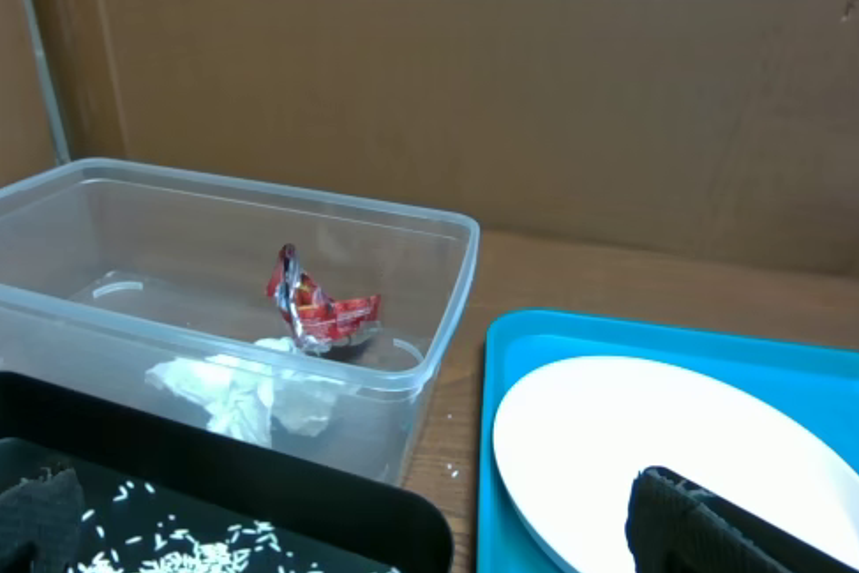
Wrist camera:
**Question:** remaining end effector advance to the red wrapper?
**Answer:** 22.9 centimeters.

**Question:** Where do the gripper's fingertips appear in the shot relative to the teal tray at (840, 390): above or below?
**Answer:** Below.

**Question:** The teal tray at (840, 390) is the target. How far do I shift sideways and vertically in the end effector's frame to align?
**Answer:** Right: 33.4 centimeters, then down: 16.5 centimeters.

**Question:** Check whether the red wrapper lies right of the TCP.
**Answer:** No.

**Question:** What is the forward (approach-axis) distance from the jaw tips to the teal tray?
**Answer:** 25.1 centimeters.

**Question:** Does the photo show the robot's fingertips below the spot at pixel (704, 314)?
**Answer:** Yes.

